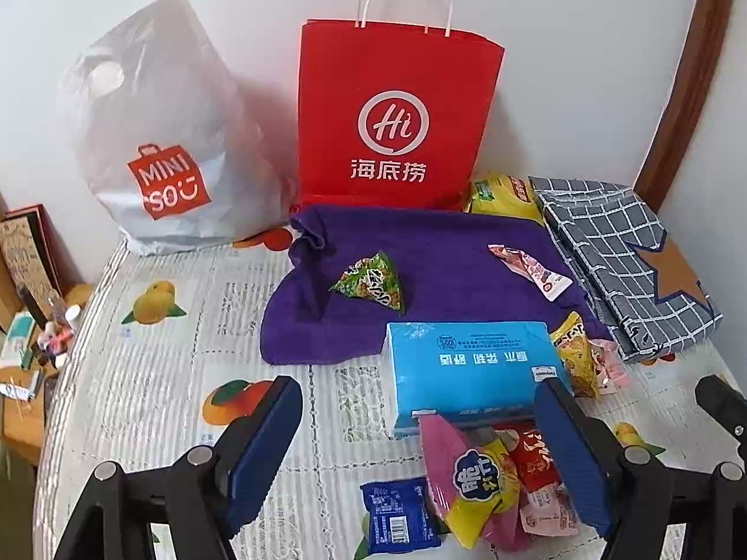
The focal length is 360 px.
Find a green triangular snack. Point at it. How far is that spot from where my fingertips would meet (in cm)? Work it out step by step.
Where the fingertips would meet: at (417, 380), depth ≈ 13.1 cm
Green triangular snack: at (372, 283), depth ≈ 37.4 cm
Forward = object depth - fingertip depth = 37.4 - 13.1 = 24.3 cm
Right of the fingertips ≈ -4.6 cm
Down from the fingertips ≈ -3.7 cm
Straight-line distance = √(forward² + right² + down²) = √(24.3² + (-4.6)² + (-3.7)²) = 25.0 cm
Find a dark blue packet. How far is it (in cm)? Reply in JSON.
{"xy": [398, 513], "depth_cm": 23.2}
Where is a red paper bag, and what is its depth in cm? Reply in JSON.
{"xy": [398, 118], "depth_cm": 39.8}
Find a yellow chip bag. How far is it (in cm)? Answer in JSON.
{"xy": [503, 191], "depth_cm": 54.6}
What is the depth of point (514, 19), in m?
0.424
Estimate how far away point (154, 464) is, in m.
0.221
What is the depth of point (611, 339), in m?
0.400
